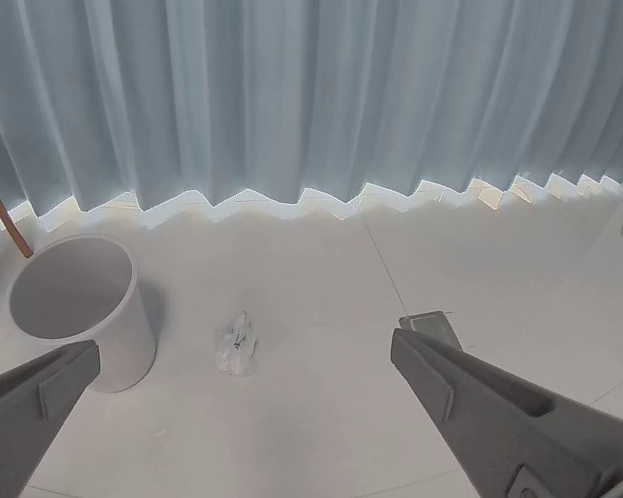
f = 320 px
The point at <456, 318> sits 71.9 cm from the camera.
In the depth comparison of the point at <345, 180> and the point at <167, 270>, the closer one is the point at <167, 270>.
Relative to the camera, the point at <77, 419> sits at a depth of 47.2 cm.
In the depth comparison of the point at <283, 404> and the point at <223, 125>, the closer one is the point at <283, 404>.
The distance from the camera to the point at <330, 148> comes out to 85.0 cm.
